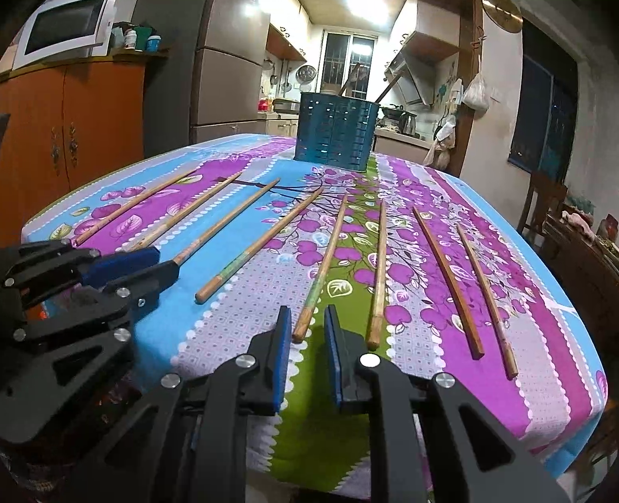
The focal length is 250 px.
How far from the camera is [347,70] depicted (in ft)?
9.616

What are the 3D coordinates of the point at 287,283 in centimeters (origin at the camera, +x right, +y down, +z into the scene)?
(-1.5, 2.1, 16.3)

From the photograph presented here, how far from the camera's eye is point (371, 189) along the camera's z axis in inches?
14.65

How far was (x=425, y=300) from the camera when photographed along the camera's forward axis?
16.4cm

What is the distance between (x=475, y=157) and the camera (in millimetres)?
1266

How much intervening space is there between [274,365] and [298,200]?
23.4 centimetres

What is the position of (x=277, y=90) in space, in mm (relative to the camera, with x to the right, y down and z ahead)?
(-450, -2321, 2962)

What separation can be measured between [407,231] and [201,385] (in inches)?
9.71

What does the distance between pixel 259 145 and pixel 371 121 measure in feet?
1.070

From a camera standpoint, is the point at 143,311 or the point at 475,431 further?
the point at 143,311

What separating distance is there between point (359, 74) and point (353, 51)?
0.402 meters

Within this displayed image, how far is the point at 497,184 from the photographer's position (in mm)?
1321

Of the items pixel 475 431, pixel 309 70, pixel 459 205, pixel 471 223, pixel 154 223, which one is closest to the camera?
pixel 475 431

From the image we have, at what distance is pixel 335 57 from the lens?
282.2cm

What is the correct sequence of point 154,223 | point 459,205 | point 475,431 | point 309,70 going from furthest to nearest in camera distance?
point 309,70, point 459,205, point 154,223, point 475,431

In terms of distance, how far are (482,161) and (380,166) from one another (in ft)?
4.314

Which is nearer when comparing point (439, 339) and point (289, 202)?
point (439, 339)

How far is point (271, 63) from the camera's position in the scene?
2.489 m

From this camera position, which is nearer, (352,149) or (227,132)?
(352,149)

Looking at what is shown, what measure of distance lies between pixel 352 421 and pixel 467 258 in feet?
0.715

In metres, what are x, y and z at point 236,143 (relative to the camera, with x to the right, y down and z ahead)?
(-0.202, -0.299, 0.614)

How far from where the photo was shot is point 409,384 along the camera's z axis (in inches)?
2.58

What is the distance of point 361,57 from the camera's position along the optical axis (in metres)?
2.771
